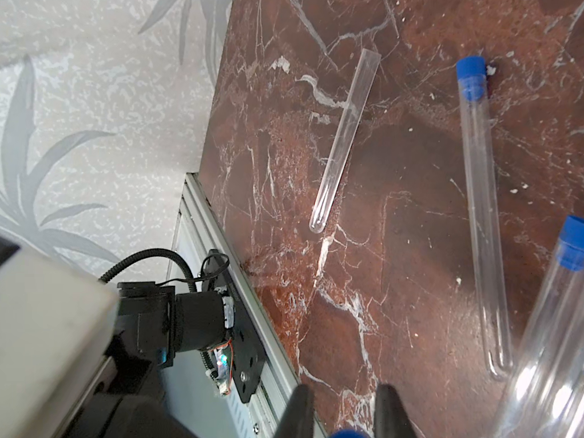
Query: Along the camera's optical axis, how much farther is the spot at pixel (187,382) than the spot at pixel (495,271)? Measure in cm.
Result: 48.2
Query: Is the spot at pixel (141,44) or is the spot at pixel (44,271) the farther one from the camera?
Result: spot at pixel (141,44)
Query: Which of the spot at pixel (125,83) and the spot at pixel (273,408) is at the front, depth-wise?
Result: spot at pixel (273,408)
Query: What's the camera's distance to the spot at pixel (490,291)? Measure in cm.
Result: 19.9
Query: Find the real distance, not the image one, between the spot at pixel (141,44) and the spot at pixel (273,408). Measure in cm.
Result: 52.1
